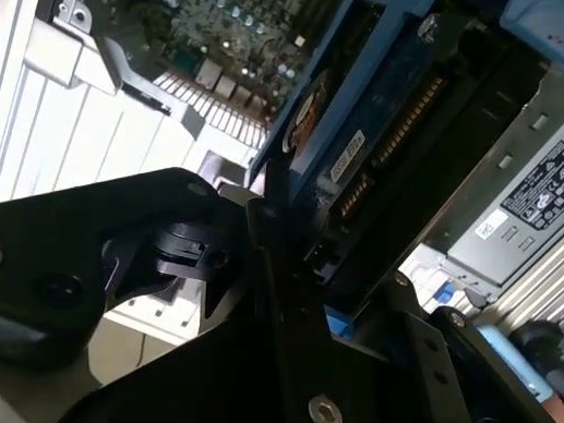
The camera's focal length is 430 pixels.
- Looking at this photo, what's the depth of pixel (523, 3)?
a. 2.5cm
b. 15.7cm
c. 8.5cm
d. 4.6cm
- c
- Looking at this photo, what's the depth of the disk @ (387, 149)?
a. 5.6cm
b. 10.5cm
c. 3.0cm
d. 1.6cm
- b
- Looking at this photo, what's the depth of pixel (278, 362)?
a. 7.1cm
b. 1.5cm
c. 3.3cm
- a
- Looking at this photo, what's the depth of pixel (562, 44)?
a. 2.1cm
b. 8.5cm
c. 4.2cm
d. 17.3cm
- b
- Looking at this photo, what's the depth of pixel (84, 173)?
a. 14.0cm
b. 26.8cm
c. 51.1cm
- c
- Looking at this photo, what's the depth of pixel (175, 417)?
a. 2.3cm
b. 3.8cm
c. 10.7cm
d. 6.4cm
- d
